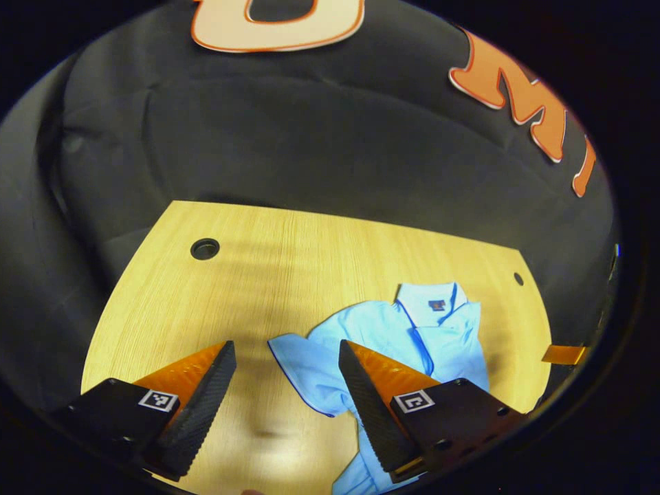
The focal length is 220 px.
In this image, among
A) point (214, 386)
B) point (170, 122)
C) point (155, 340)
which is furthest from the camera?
point (170, 122)

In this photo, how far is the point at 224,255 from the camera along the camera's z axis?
36.1 cm

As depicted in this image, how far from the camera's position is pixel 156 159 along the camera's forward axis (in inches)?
13.74

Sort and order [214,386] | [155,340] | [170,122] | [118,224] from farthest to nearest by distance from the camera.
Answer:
[118,224] → [170,122] → [155,340] → [214,386]

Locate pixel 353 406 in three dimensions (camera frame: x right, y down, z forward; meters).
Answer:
(0.045, 0.237, 0.220)

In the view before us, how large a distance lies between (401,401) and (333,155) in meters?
0.401

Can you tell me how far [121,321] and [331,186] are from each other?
488 mm

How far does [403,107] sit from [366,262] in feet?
1.079

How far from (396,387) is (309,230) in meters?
0.398

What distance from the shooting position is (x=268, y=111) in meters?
0.299

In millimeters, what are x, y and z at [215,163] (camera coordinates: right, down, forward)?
(-232, -205, 387)

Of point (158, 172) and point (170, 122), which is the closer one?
point (170, 122)

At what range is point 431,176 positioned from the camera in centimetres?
39.0

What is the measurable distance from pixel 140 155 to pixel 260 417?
0.582 meters

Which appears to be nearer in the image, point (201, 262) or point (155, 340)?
point (155, 340)

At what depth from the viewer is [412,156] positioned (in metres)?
0.356

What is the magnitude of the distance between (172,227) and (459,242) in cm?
71.7

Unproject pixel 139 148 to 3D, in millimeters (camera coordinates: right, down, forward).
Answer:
(-384, -249, 285)

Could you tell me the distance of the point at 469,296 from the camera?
40.2 centimetres

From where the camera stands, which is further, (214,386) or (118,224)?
(118,224)

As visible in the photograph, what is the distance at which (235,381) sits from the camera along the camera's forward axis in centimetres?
21.8

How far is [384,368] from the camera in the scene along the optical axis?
106mm

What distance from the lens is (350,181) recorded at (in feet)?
1.372
